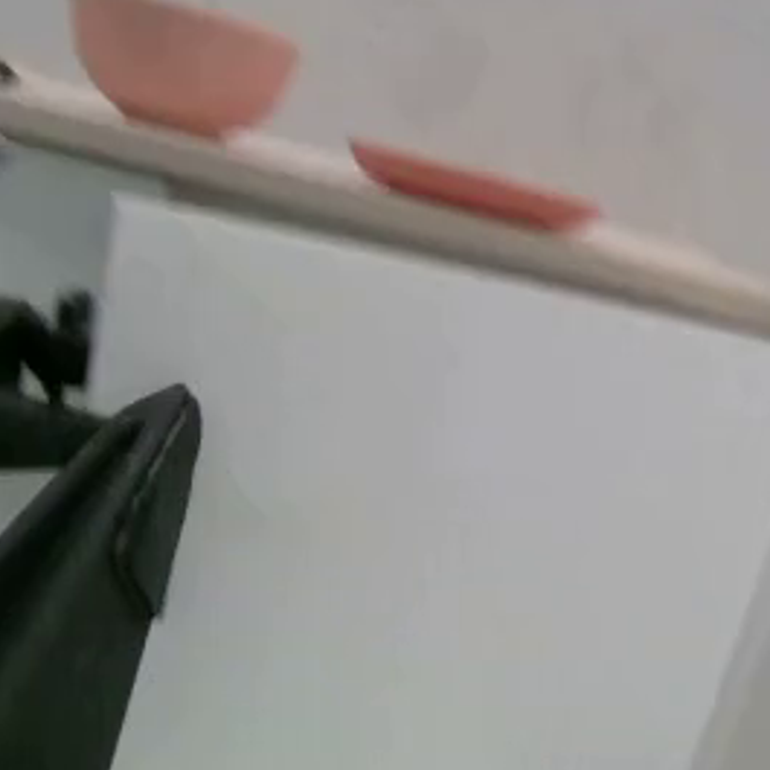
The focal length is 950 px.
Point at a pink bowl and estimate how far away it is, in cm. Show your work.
Location: (193, 71)
Opposite edges: (74, 38), (279, 94)
Size in the image = sqrt((279 - 74)**2 + (94 - 38)**2) = 213 px
True size ~ 12.3 cm
Depth = focal length * true size / size in the image = 950 * 12.3 / 213 = 54.9 cm
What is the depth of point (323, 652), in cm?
59.6
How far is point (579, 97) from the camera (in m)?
1.060
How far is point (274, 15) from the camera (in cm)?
105.0
